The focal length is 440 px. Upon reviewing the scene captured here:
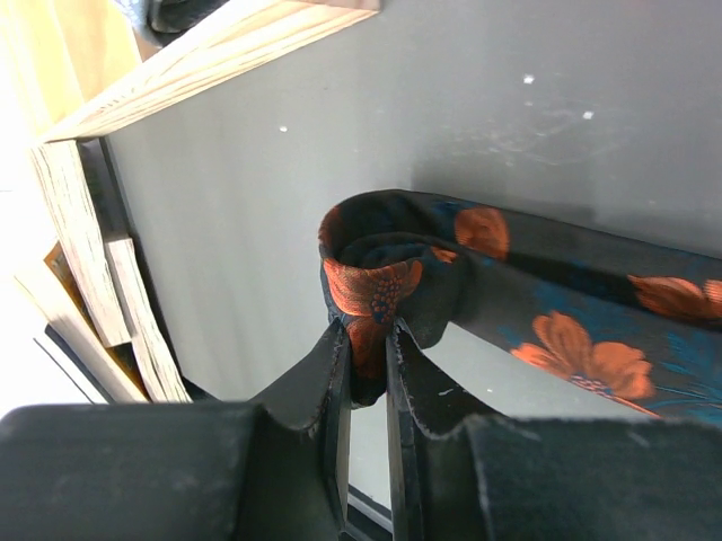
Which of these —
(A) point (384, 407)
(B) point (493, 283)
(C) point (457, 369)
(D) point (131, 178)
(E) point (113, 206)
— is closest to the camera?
(B) point (493, 283)

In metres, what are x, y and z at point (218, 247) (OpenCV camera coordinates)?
(-0.108, -0.017, 0.319)

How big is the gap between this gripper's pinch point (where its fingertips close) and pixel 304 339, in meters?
0.13

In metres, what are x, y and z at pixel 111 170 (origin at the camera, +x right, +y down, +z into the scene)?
(-0.254, -0.100, 0.433)

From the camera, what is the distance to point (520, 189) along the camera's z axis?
0.477 feet

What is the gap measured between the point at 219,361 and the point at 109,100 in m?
0.23

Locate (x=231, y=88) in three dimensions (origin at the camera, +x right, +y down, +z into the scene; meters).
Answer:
(-0.075, -0.102, 0.245)

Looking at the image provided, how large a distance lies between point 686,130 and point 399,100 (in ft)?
0.31

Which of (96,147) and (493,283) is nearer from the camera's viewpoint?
(493,283)

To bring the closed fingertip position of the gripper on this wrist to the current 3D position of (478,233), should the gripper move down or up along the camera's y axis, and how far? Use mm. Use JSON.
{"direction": "up", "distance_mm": 32}

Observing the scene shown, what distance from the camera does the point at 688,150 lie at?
111mm

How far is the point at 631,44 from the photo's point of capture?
0.368 ft

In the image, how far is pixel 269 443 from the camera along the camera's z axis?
4.3cm

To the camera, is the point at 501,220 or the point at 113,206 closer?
the point at 501,220

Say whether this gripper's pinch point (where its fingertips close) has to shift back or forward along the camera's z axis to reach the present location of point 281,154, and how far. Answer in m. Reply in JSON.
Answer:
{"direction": "forward", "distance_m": 0.082}

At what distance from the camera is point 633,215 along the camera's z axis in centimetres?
12.4

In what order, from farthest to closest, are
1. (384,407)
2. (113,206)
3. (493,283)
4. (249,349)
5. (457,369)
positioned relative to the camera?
(113,206), (249,349), (384,407), (457,369), (493,283)

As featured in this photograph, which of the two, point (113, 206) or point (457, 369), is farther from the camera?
point (113, 206)

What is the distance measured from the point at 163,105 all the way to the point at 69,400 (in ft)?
0.98

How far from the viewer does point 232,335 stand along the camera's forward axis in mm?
350

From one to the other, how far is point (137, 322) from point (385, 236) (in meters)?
0.38

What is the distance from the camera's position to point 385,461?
25.3cm

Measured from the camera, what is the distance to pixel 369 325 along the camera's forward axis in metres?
0.12

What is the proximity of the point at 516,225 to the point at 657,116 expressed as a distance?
4.8 centimetres

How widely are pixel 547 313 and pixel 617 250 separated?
28mm

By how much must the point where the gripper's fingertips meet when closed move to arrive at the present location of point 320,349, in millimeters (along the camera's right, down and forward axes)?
(-13, 1, -38)

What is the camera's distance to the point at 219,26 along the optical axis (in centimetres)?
15.2
